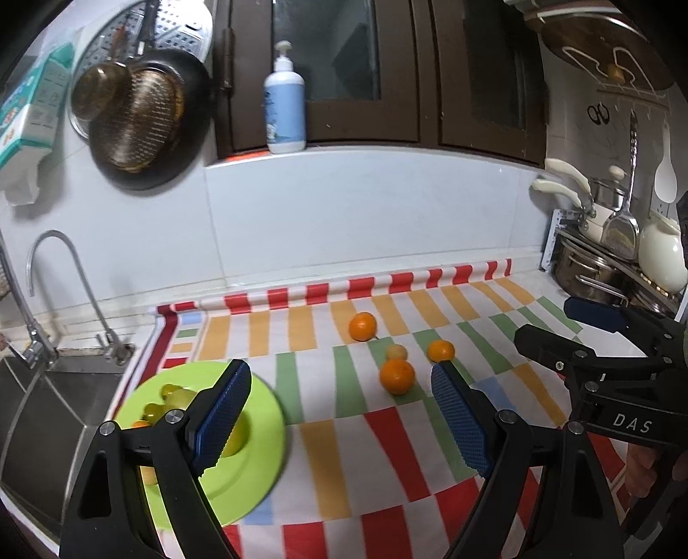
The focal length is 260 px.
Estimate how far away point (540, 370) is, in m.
0.28
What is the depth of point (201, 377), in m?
0.29
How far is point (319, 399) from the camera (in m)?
0.28
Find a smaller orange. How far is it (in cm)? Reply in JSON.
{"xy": [440, 350], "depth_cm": 30.9}
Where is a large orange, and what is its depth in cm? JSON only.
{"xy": [397, 375], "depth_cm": 27.1}
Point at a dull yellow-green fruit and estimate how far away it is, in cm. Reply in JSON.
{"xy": [240, 433], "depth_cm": 21.1}
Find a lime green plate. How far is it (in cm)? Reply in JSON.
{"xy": [237, 484], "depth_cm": 17.9}
